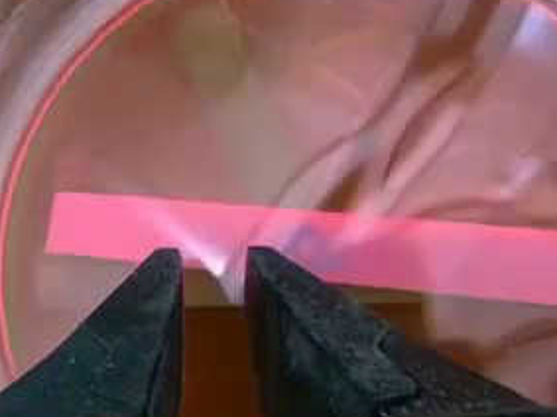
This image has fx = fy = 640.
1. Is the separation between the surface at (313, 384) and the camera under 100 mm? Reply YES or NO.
YES
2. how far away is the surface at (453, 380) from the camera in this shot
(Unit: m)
0.067 m
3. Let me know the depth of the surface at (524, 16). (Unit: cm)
13.0 cm
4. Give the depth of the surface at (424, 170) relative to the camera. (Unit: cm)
12.7 cm
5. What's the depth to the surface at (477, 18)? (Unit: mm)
131 mm
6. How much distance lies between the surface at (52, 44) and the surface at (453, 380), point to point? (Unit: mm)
101 mm
